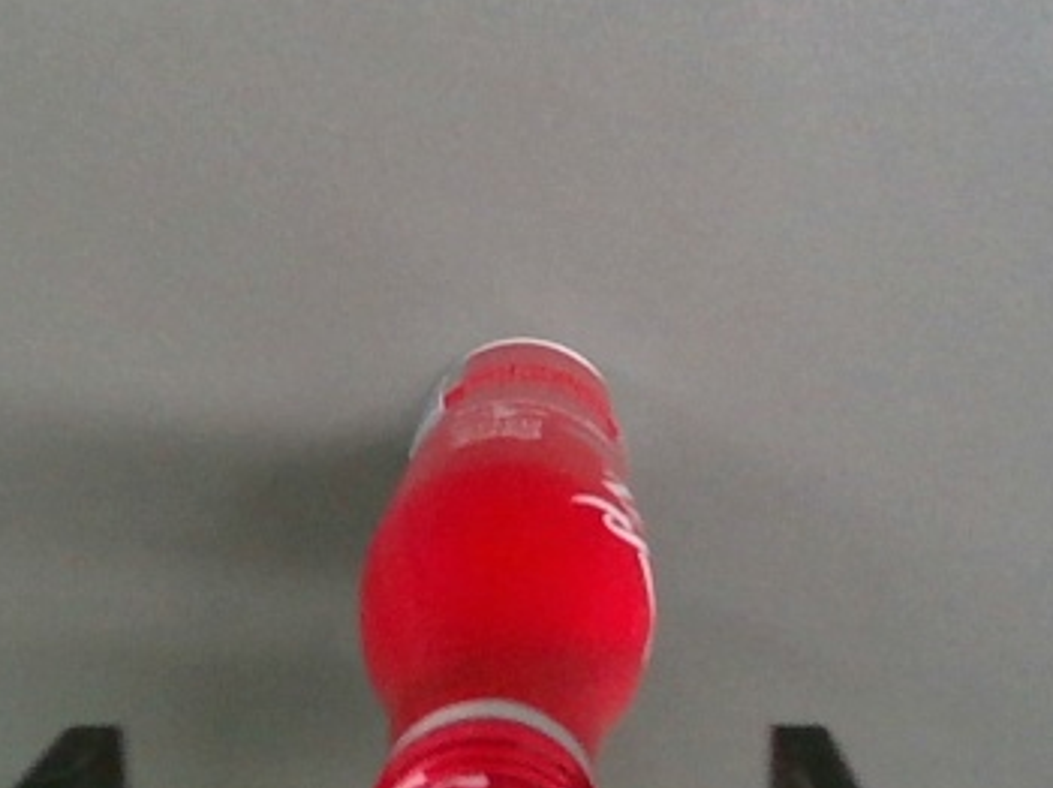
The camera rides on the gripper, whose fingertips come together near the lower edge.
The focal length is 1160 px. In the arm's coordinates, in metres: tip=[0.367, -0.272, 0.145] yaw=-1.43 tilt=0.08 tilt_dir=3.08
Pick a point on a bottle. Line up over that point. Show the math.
Bottle: pixel (509, 575)
Going straight down, the gripper lands at: (434, 751)
Offset right in the image ≈ 0.010 m
Offset up in the image ≈ 0.010 m
Image right, in the arm's axes = (cos(yaw), sin(yaw)) = (cos(-1.43), sin(-1.43)) = (0.140, -0.990)
Image up, in the arm's axes = (-sin(yaw), cos(yaw)) = (0.990, 0.140)
Move = offset right · image right + offset up · image up = 0.010 · (0.140, -0.990) + 0.010 · (0.990, 0.140) = (0.011, -0.009) m
New position = tip + move = (0.367, -0.272) + (0.011, -0.009) = (0.378, -0.281) m
Distance to move = √(0.011² + (-0.009)²) = 0.014 m
Already lined up (within 0.02 m)? 0.014 < 0.02, so yes
